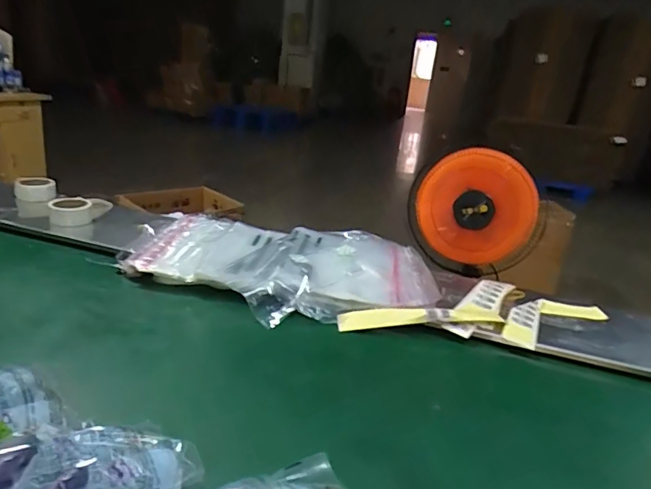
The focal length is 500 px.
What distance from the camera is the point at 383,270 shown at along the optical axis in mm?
1023

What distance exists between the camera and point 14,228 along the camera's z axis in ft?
3.468

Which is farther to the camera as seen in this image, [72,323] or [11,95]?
[11,95]

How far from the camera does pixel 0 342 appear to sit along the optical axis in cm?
79.2

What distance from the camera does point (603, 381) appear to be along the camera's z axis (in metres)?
0.801

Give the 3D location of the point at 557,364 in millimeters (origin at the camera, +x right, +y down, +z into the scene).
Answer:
(390, 202, 834)

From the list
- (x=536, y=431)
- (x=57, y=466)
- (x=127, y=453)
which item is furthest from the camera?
(x=536, y=431)

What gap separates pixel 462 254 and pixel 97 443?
3.052 ft

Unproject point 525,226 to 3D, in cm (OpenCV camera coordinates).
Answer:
(45.9, -4.1, 113.4)

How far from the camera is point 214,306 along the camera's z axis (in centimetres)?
89.8

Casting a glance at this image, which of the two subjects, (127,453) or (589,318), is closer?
(127,453)

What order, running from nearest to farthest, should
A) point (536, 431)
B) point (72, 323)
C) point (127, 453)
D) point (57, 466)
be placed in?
point (57, 466)
point (127, 453)
point (536, 431)
point (72, 323)

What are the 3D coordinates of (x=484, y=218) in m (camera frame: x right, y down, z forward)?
(0.372, -0.062, 1.158)

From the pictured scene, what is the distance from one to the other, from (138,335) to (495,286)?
69.0cm

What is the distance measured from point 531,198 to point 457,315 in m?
0.374

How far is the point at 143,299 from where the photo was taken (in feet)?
2.891

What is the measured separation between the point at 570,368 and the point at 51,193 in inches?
46.93

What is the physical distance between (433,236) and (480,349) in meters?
0.411

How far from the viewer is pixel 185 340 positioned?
782 mm

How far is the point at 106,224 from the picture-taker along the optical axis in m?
1.130

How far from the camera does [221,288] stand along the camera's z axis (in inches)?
37.02

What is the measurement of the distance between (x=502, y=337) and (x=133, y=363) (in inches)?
24.12
